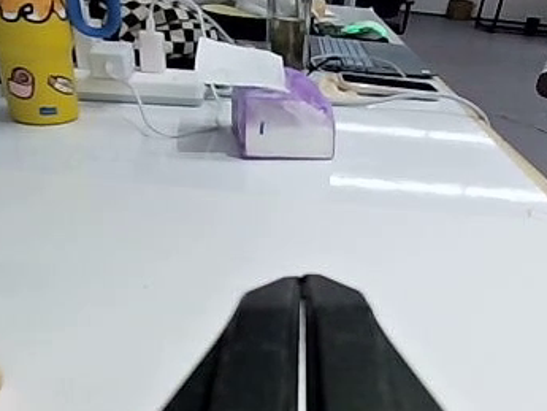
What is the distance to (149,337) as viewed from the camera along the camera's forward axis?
24.1cm

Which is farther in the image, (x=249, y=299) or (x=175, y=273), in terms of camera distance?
(x=175, y=273)

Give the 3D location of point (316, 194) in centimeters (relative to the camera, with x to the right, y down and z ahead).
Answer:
(3.8, -0.9, 42.6)

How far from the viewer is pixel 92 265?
11.69 inches

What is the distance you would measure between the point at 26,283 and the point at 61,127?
0.303 meters

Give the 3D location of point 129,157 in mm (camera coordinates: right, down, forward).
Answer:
(-136, -43, 471)

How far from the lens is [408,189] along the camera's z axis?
44.5 cm

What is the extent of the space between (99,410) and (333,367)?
6.60 inches

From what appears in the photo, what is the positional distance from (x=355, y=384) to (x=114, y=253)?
0.273 m

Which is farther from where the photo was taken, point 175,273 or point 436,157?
point 436,157

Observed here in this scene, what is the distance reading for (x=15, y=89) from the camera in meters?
0.522

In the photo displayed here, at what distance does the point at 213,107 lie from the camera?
65.5 centimetres

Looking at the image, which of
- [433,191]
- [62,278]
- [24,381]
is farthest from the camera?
[433,191]

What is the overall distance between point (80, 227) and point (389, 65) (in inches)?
30.19

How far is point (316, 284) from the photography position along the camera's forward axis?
0.090m

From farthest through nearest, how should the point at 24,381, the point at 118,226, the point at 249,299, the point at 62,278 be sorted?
the point at 118,226, the point at 62,278, the point at 24,381, the point at 249,299

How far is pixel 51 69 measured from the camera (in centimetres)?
52.1

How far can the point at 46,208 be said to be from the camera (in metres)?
0.361

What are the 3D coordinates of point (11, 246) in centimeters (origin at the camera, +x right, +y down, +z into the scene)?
(-16.5, 2.7, 31.0)

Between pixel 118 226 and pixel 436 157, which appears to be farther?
pixel 436 157

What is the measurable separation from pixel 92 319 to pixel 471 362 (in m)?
0.199

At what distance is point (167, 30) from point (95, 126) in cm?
24.8

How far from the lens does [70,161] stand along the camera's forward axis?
45.5 centimetres
